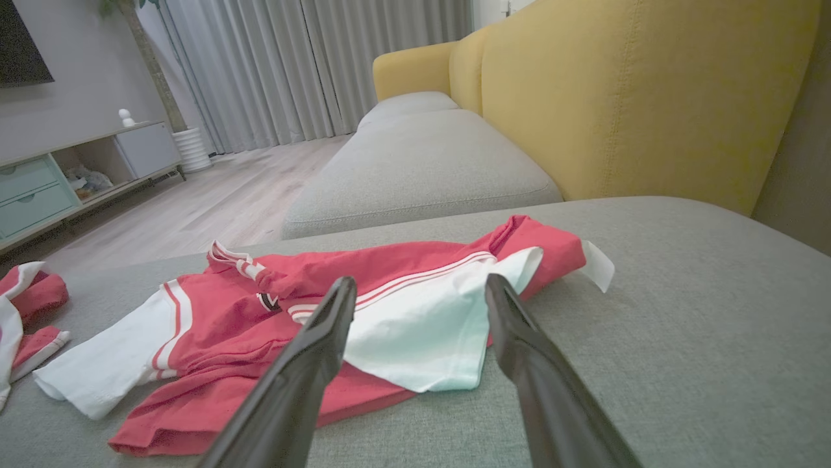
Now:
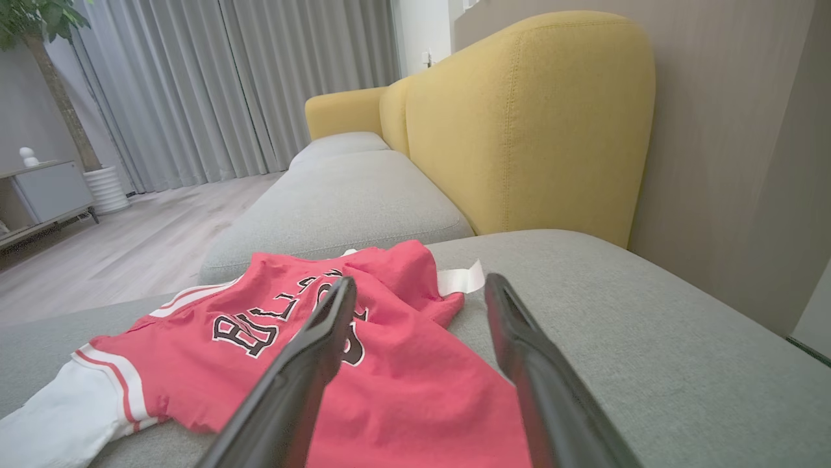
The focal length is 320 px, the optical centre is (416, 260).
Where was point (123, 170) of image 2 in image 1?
[205, 131]
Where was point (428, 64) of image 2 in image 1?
[507, 12]
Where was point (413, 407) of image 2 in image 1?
hidden
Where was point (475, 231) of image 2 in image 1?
[564, 196]
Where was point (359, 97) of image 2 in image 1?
[429, 53]
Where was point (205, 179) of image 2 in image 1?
[277, 141]
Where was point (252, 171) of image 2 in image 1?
[320, 134]
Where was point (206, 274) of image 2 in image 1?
[288, 228]
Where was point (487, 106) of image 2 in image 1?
[597, 49]
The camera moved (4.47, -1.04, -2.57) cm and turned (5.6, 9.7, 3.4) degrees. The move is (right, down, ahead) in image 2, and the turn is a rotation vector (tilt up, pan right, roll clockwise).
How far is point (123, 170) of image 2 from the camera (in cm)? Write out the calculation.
In image 1: (205, 131)
Lens distortion: too large to triangulate
Depth: about 309.5 cm
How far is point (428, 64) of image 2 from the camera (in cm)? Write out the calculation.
In image 1: (507, 12)
Lens distortion: small
Corrected for the turn = (507, 12) rotated by (-5.6, -9.7, -3.4) degrees = (434, 62)
Parallax in x = 434 - 428 = 6 px, too small to triangulate
Depth: about 206.6 cm
